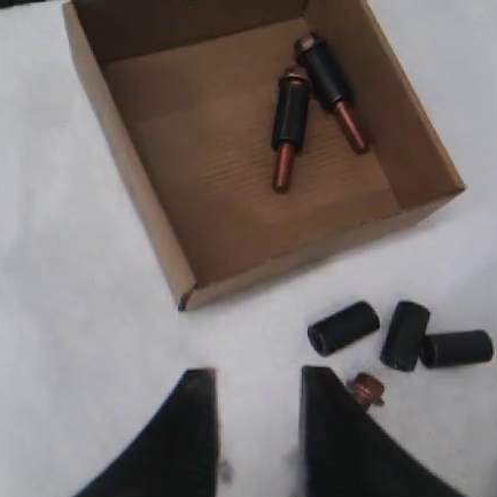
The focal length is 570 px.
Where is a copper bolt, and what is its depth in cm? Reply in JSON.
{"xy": [365, 389], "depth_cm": 27.5}
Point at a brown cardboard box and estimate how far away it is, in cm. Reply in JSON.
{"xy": [179, 75], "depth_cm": 31.9}
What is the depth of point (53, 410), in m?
0.26
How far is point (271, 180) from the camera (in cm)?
31.2
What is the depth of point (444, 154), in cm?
27.5
